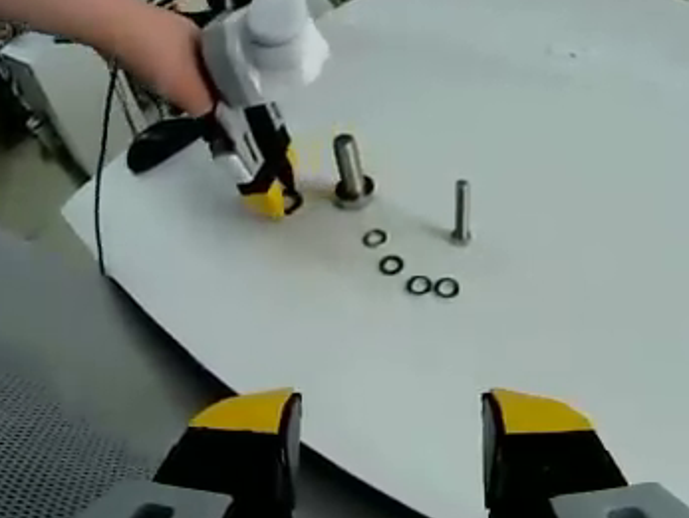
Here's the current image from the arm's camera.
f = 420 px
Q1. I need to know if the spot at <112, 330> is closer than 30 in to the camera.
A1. yep

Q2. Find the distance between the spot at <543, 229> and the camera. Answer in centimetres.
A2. approx. 32.0 cm

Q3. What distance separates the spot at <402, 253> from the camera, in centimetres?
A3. approx. 33.6 cm

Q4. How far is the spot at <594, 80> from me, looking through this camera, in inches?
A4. approx. 17.5 in

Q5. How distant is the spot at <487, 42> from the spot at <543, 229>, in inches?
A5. approx. 15.2 in

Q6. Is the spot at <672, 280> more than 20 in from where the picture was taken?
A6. nope

